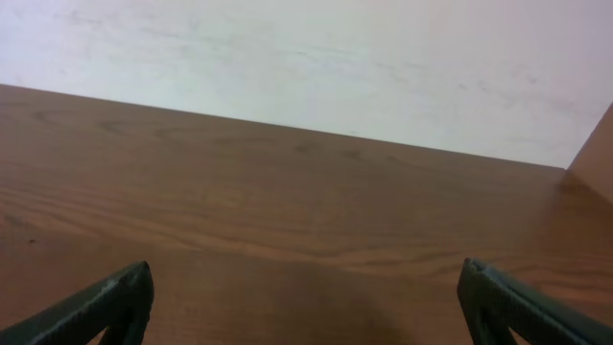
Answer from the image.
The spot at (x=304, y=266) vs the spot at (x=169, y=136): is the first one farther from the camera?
No.

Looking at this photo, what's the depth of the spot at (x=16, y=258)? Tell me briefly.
Somewhere near 27.4 cm.

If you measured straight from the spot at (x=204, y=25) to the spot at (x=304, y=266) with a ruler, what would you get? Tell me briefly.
Somewhere around 43.5 cm.

